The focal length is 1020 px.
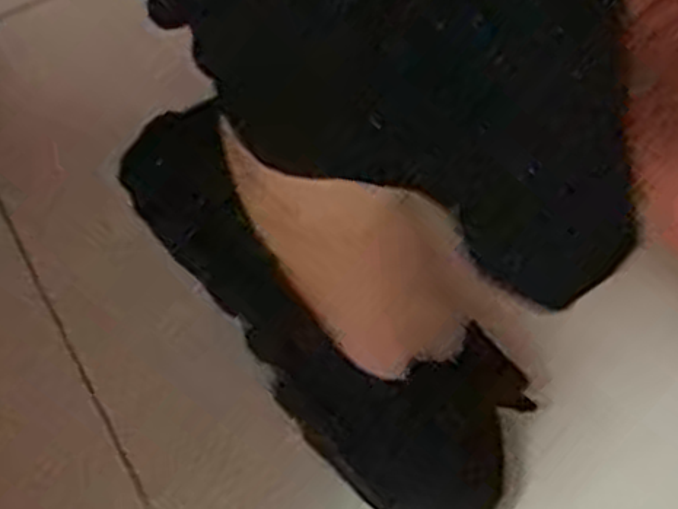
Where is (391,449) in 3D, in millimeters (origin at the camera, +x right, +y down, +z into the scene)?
(25, 91, 470)

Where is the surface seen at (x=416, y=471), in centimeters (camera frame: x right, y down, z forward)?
(3.6, 10.1, 46.8)

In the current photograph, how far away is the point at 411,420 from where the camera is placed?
0.473m

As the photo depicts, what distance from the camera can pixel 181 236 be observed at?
487 millimetres

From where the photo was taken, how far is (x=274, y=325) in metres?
0.481

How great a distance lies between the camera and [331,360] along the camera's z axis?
478 millimetres

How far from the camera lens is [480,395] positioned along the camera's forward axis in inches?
18.80

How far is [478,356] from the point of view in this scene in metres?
0.479

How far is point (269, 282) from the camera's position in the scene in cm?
48.3

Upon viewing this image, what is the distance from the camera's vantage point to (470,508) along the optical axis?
465 mm

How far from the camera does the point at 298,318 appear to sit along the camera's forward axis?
481 mm

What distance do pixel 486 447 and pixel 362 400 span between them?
0.063 metres

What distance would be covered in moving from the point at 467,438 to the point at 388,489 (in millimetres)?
44

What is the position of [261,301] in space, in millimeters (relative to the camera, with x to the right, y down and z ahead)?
(-35, 23, 483)
